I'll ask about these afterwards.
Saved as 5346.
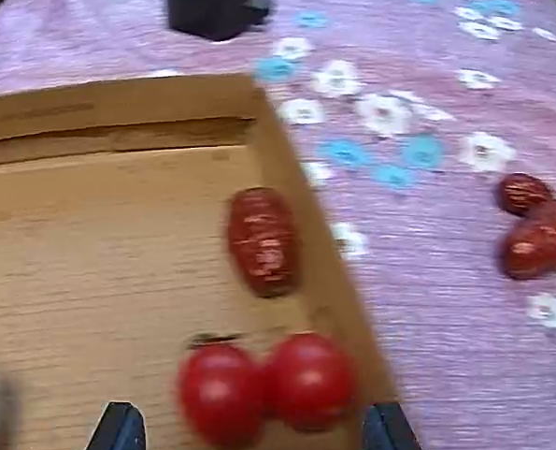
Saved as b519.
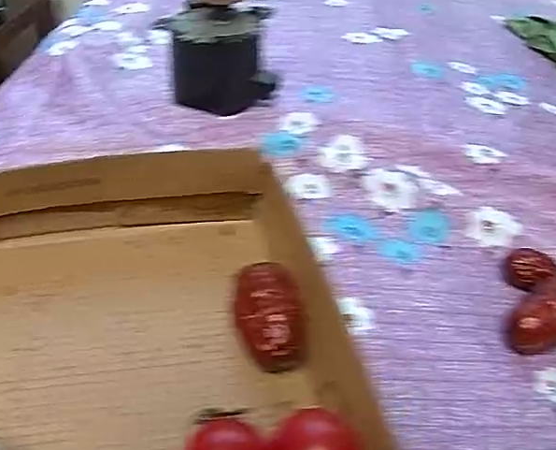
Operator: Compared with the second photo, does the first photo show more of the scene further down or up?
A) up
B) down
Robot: B) down
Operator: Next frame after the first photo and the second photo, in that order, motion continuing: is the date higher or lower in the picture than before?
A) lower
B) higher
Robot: A) lower
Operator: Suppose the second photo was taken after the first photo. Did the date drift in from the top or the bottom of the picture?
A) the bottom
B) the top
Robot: B) the top
